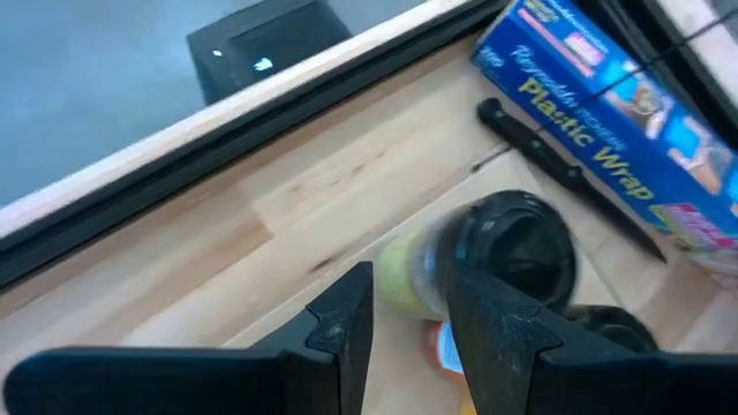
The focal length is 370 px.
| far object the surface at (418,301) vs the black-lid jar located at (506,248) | The surface at (418,301). |
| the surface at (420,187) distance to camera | 278 mm. |
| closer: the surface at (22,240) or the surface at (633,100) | The surface at (22,240). |
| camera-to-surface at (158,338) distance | 213 mm. |
